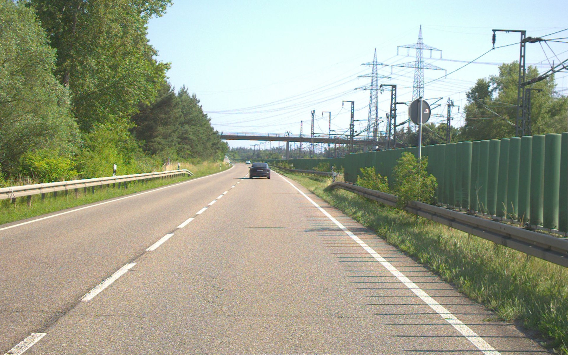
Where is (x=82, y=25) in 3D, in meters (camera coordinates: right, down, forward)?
(-12.75, -9.44, 64.80)

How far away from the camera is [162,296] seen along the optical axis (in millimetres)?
11375

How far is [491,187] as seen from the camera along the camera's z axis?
1671 cm

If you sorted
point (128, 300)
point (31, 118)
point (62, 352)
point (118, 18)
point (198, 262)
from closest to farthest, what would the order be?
point (62, 352) < point (128, 300) < point (198, 262) < point (31, 118) < point (118, 18)

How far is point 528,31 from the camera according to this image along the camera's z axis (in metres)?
48.8

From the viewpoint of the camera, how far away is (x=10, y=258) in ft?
51.2

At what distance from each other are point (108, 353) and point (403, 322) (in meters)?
3.12

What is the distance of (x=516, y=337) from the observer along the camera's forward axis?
8.93m

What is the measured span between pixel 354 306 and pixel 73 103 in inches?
2033

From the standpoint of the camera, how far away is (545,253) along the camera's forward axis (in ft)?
39.5

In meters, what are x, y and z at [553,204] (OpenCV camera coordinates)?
(3.43, 0.38, 12.79)

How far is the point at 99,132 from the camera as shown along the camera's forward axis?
60946 mm

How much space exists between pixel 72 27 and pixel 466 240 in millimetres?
49633

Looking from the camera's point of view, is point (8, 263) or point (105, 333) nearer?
point (105, 333)

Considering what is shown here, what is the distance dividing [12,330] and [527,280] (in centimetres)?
624

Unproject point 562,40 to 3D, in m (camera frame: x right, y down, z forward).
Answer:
(13.28, -6.28, 47.99)

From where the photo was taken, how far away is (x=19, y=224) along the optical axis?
23.5m

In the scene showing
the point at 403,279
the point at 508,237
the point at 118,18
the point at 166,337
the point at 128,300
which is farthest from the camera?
the point at 118,18

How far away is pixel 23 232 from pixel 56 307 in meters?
11.0

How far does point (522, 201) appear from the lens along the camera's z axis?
581 inches

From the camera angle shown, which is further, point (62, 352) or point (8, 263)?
point (8, 263)

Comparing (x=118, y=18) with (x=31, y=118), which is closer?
(x=31, y=118)

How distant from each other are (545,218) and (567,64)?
3779 centimetres
